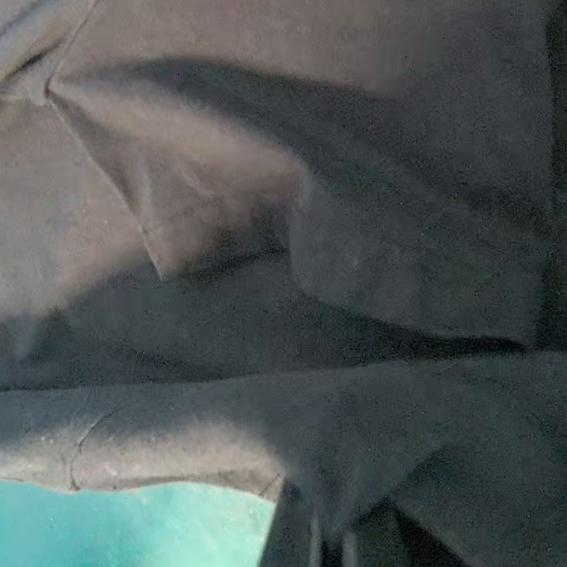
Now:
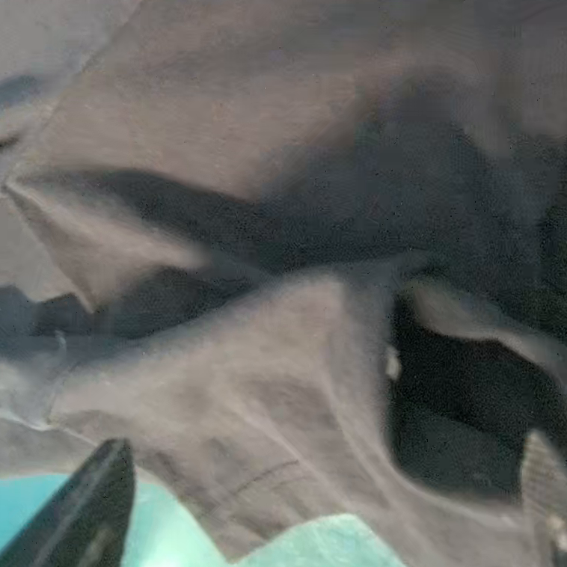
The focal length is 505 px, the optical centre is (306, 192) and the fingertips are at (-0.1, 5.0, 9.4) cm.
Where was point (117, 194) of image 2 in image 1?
[153, 79]
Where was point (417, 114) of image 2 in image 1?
out of view
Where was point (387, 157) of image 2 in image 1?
[403, 1]
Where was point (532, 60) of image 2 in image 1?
out of view
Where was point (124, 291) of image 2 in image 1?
[161, 180]
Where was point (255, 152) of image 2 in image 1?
[282, 20]
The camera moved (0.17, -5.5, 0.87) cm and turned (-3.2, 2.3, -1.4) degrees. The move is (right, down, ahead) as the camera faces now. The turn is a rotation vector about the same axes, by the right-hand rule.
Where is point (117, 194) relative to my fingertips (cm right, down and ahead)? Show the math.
In image 1: (153, 79)
Lens distortion: small
With the camera's turn undone = (153, 79) rotated by (3.2, -2.3, 1.4) degrees = (131, 43)
Shift in y = 43 - 194 = -151 px
Pixels from centre = 43 - 192 = -149 px
Depth = (focal length * move down - pixels from centre * move ahead) / shift = (505 * (-5.5) - (-149) * 0.87) / (-151) = (-2777.5 - (-129.63)) / (-151) = -2647.87 / (-151) = 17.5 cm
Right of the camera = (x - centre x) * depth / focal length = (117 - 306) * 17.5 / 505 = -6.5 cm
Down from the camera = (y - centre y) * depth / focal length = (194 - 192) * 17.5 / 505 = 0.1 cm
From the fingertips = (right, down, depth) - fingertips = (-6.5, 0.1, 17.5) - (-0.1, 5.0, 9.4) = (-6.4, -4.9, 8.1) cm
Between the fingers? no
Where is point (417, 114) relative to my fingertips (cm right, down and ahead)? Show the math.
In image 1: out of view, so can't triangulate
Depth ~ 13.9 cm
Right of the camera ~ 3.0 cm
Down from the camera ~ -2.0 cm
From the fingertips = (right, down, depth) - fingertips = (3.0, -2.0, 13.9) - (-0.1, 5.0, 9.4) = (3.1, -7.0, 4.5) cm
Between the fingers? no
